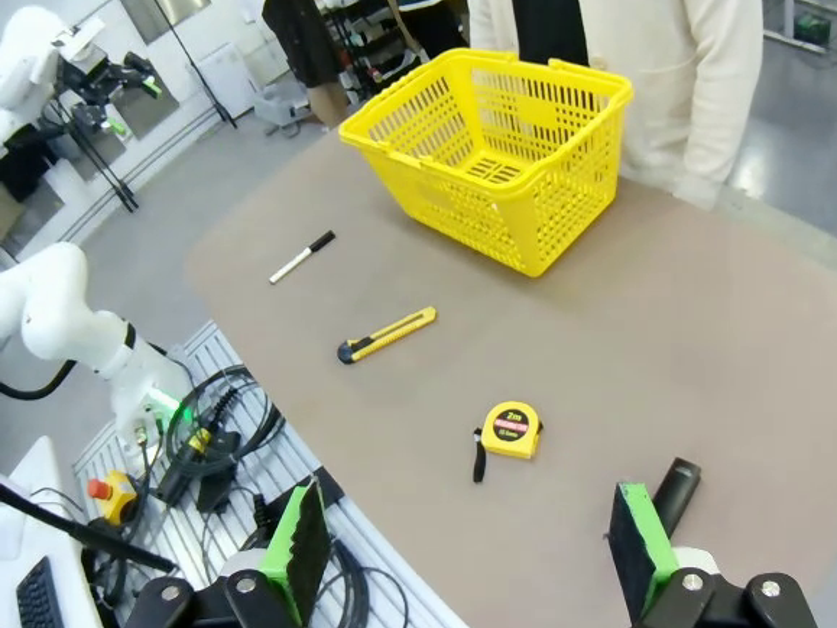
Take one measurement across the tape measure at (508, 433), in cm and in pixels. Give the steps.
True span ≈ 7.4 cm
Opposite edges: (478, 448), (539, 419)
Apparent span = √((539 − 478)² + (448 − 419)²) = 68 px
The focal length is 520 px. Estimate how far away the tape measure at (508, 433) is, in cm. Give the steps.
Distance from the camera = focal length × true span ÷ apparent span = 520 × 7.4 ÷ 68 = 56.6 cm
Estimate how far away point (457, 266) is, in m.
0.740
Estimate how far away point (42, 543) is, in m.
0.759
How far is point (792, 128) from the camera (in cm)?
203.1
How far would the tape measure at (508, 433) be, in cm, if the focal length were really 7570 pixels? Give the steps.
Distance from the camera = focal length × true span ÷ apparent span = 7570 × 7.4 ÷ 68 = 823.8 cm
